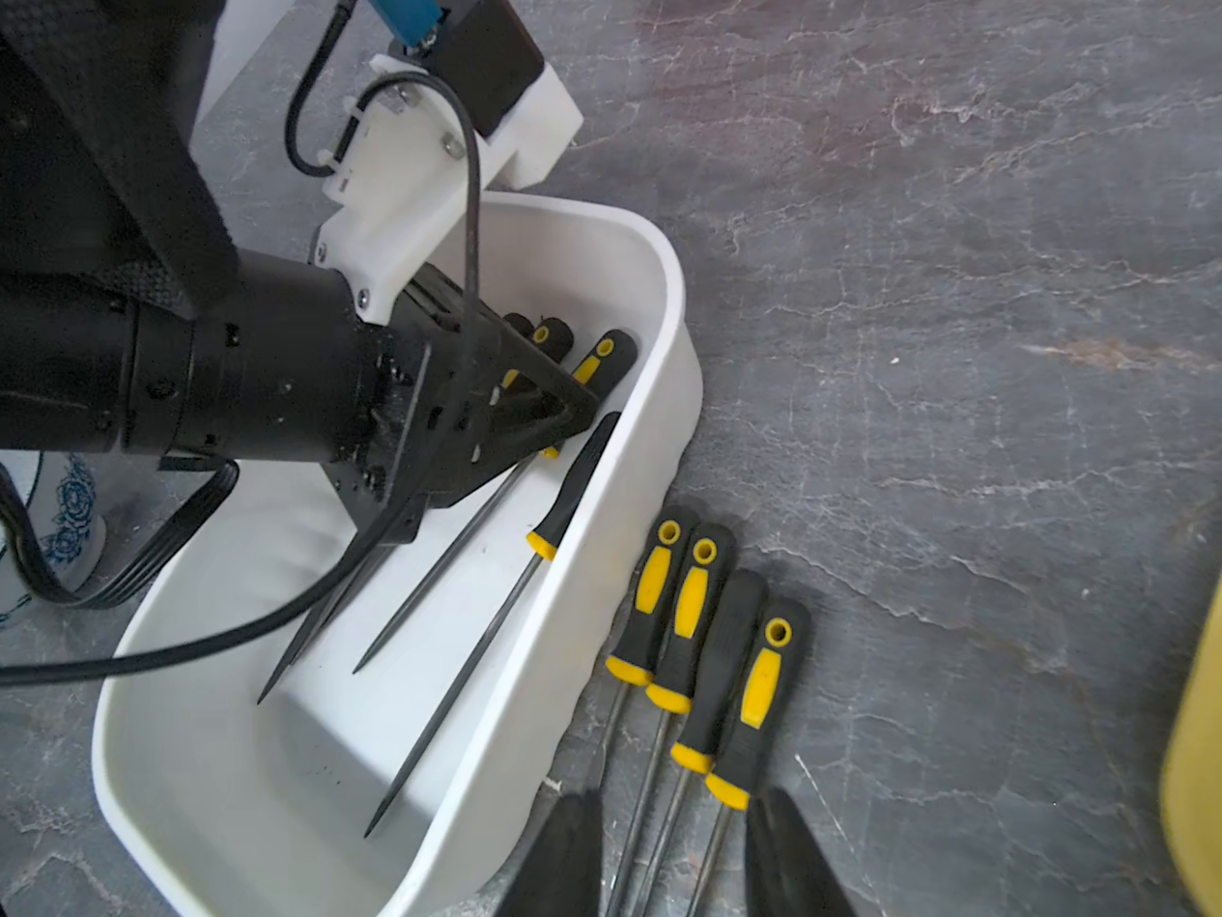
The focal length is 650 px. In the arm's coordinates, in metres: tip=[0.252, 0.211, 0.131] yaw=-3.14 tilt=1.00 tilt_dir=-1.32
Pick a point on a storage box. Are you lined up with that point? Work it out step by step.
Storage box: at (509, 780)
Spot straight below the gripper: (818, 822)
Gap right in the image ≈ -0.085 m
Gap up in the image ≈ 0.010 m
Image right, in the arm's axes = (cos(yaw), sin(yaw)) = (cos(-3.14), sin(-3.14)) = (-1.000, -0.002)
Image up, in the arm's axes = (-sin(yaw), cos(yaw)) = (0.002, -1.000)
Move = gap right × image right + gap up × image up = -0.085 × (-1.000, -0.002) + 0.010 × (0.002, -1.000) = (0.085, -0.010) m
New position = tip + move = (0.252, 0.211) + (0.085, -0.010) = (0.337, 0.201) m
Length of the move = √(0.085² + (-0.010)²) = 0.086 m
Lined up (within 0.02 m)? 0.086 ≥ 0.02, so no
